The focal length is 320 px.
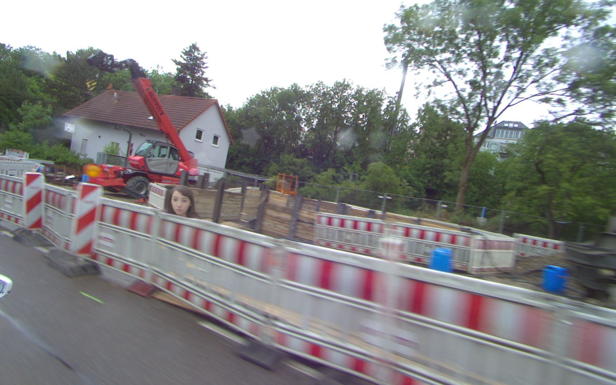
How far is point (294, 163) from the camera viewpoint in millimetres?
28080

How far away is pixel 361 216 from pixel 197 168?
35.0 ft

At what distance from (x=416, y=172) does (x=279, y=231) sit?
36.7 m

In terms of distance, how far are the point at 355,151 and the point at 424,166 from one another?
1012cm

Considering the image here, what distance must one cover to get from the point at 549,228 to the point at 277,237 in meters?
15.8

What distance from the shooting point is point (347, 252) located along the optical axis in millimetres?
9950

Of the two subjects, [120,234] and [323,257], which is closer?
[120,234]

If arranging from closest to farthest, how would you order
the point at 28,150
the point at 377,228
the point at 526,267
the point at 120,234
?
the point at 120,234 < the point at 377,228 < the point at 526,267 < the point at 28,150

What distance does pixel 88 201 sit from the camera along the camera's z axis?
4721 mm

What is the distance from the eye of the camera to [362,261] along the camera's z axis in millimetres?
8409

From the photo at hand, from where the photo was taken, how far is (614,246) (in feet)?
21.6

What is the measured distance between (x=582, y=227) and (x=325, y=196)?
53.5 feet

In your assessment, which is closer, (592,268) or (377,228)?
(592,268)

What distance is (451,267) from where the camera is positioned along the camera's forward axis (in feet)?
25.1

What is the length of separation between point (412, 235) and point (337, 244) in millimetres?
2121

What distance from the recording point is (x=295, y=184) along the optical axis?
23624mm

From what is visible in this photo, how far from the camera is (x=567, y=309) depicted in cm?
631

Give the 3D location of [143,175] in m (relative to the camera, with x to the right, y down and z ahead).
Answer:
(-8.89, -1.31, 17.01)

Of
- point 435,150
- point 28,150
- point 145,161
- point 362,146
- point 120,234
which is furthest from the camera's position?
point 362,146

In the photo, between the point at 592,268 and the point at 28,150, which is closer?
the point at 592,268

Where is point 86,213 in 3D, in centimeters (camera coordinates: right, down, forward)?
(-331, 17, 470)

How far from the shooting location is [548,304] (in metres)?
6.49

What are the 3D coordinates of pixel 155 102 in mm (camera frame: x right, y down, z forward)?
(-8329, -5135, 17116)
